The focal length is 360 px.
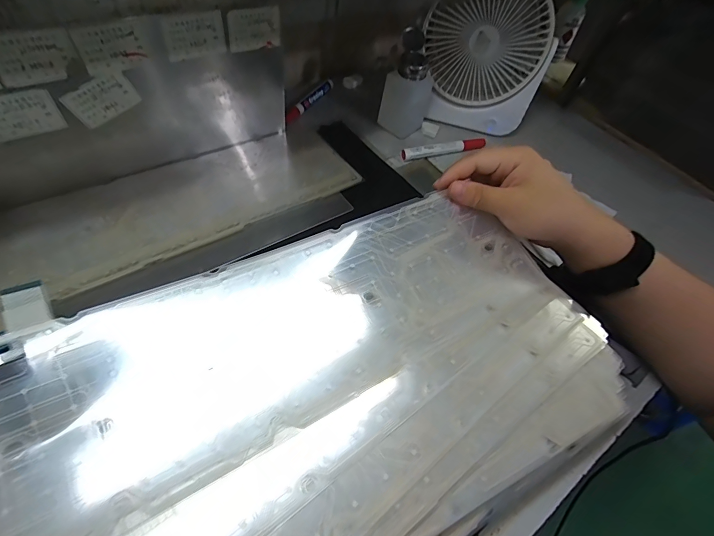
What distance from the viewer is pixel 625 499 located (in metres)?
1.129

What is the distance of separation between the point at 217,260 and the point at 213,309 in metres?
0.134

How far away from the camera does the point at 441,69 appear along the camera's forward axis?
0.560 m

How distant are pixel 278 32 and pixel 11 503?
1.490 ft

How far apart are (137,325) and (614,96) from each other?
845 millimetres

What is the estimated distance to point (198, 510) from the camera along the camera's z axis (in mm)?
203

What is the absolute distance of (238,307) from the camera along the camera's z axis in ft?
0.862

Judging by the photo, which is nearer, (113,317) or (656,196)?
(113,317)

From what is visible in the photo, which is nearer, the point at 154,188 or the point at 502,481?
the point at 502,481

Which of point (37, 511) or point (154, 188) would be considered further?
point (154, 188)

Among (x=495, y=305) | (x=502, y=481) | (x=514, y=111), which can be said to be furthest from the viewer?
(x=514, y=111)

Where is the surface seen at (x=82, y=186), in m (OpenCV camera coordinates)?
(-0.310, -0.092, 0.410)

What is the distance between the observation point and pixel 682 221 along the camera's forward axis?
60.7cm

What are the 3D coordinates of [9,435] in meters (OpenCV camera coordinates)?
(-0.194, 0.094, 0.203)

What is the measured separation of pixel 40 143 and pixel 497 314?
0.461 m

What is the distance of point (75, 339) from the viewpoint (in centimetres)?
22.7

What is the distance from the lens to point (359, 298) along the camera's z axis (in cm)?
28.5

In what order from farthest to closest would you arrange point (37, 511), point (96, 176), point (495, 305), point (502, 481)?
1. point (96, 176)
2. point (495, 305)
3. point (502, 481)
4. point (37, 511)

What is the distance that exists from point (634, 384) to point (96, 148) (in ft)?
1.972

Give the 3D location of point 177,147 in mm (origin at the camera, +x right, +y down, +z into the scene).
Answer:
(-218, -146, 442)

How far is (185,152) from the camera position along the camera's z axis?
1.481 ft

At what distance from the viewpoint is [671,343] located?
33.0cm

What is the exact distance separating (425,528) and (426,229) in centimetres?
21.9
